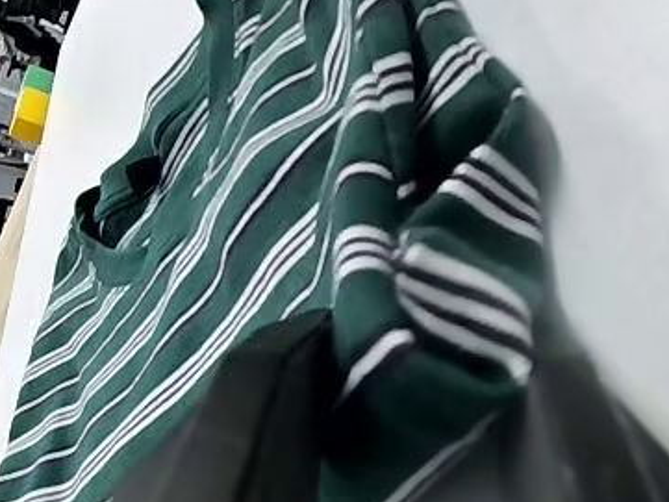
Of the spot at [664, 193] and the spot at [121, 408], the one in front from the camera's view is the spot at [664, 193].
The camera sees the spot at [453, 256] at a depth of 8.2cm.
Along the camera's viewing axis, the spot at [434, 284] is 8.0cm out.
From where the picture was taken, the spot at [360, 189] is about 10.0cm away.
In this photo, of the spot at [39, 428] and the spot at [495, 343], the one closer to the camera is the spot at [495, 343].
